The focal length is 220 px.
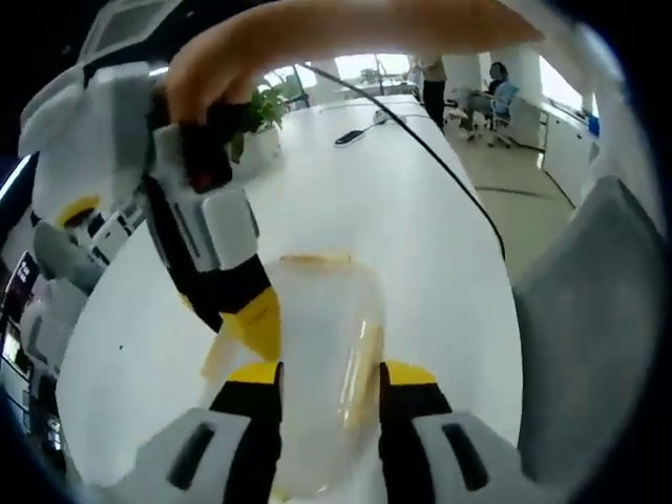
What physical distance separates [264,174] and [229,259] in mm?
550

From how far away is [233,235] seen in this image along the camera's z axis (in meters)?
0.082

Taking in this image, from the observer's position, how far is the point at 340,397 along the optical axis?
6.57 inches

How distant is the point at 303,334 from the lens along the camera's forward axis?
0.219 m

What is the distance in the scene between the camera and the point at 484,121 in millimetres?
2173

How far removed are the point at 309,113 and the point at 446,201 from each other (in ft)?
4.227

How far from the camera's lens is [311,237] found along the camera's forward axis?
31.9 centimetres

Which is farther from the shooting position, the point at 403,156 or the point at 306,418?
the point at 403,156

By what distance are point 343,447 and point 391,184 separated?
0.390m

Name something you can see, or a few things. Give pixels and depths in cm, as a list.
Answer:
- container (320, 368): 19.0 cm
- white table (420, 221): 29.1 cm

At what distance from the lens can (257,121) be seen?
49.9 centimetres

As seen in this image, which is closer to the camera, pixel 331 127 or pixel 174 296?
pixel 174 296

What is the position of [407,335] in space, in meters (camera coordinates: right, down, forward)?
(0.072, 0.070, 0.192)

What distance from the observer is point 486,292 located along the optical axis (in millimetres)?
195

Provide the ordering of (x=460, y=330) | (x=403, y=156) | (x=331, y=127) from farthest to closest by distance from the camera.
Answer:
(x=331, y=127), (x=403, y=156), (x=460, y=330)

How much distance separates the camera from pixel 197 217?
7.4 centimetres

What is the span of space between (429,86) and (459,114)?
0.627 metres

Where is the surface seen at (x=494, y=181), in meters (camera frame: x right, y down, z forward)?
(1.539, -0.757, 1.580)
